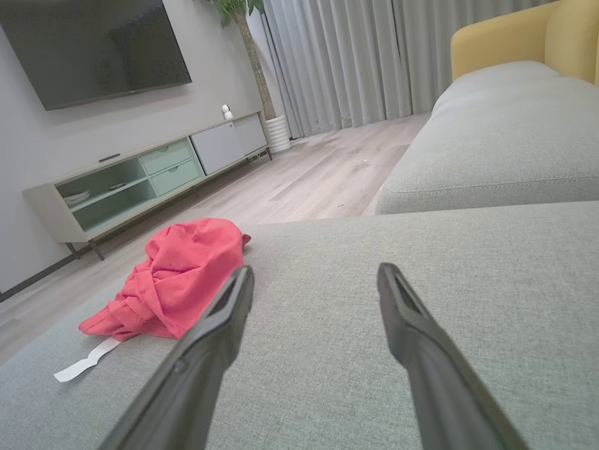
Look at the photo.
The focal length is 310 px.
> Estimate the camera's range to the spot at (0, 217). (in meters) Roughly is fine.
1.72 meters
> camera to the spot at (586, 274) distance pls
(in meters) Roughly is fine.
0.21 meters
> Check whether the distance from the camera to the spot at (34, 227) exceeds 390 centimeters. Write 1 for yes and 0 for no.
0
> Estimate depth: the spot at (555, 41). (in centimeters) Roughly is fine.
170 centimeters
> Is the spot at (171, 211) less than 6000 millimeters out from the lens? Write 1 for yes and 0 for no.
1
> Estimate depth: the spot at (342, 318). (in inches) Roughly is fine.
10 inches
